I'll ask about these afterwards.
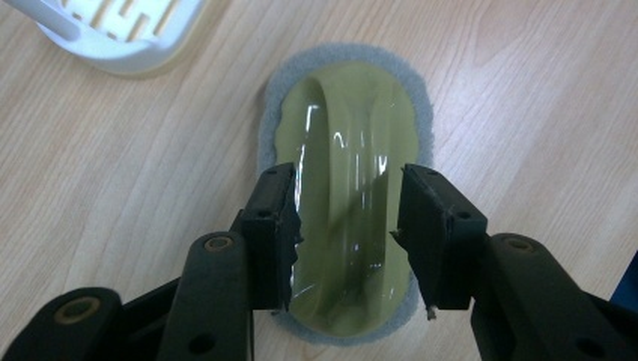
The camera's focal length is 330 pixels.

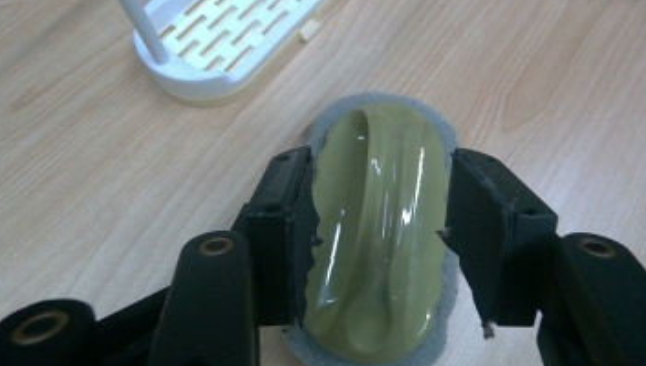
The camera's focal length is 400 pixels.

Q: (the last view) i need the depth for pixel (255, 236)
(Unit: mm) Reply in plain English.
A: Close to 78 mm.
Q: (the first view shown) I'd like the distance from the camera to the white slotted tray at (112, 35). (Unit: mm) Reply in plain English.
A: 146 mm, roughly.
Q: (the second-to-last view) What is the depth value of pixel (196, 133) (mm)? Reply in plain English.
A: It's about 165 mm away.
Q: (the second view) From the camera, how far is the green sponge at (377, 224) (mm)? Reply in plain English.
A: Roughly 153 mm from the viewpoint.
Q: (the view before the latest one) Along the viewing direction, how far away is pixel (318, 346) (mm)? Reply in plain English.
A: Depth: 166 mm.
